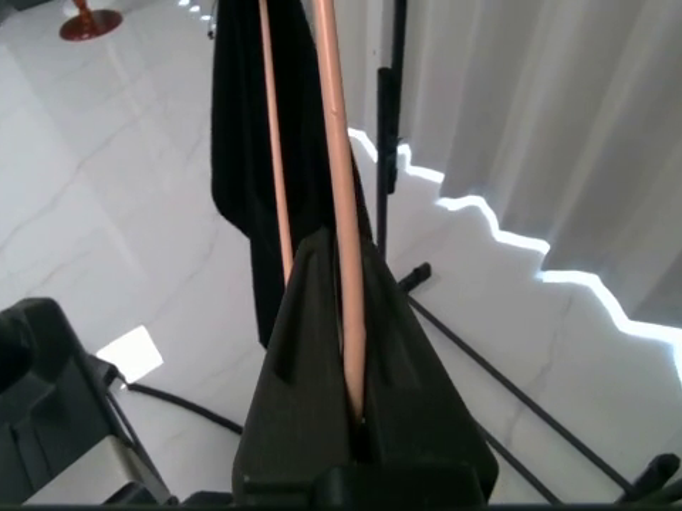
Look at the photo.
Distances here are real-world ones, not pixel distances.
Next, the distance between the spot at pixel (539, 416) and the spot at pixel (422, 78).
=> The distance is about 101 centimetres.
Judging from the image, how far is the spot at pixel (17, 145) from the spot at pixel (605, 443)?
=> It's about 247 centimetres.
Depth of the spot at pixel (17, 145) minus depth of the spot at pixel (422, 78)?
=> The spot at pixel (17, 145) is farther by 53 centimetres.
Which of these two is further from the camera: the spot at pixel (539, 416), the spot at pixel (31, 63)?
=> The spot at pixel (31, 63) is further.
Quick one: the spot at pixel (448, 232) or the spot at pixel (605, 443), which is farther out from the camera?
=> The spot at pixel (448, 232), by depth.
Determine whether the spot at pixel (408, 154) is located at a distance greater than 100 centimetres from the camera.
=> Yes
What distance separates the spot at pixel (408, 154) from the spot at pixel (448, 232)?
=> I get 36 centimetres.
